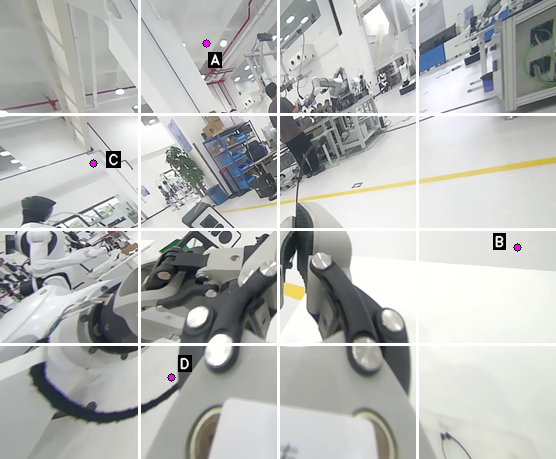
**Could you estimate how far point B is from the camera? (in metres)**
1.00 metres

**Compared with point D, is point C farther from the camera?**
Yep

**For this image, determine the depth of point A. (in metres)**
5.47 metres

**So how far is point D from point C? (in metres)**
6.99 metres

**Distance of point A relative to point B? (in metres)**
7.62 metres

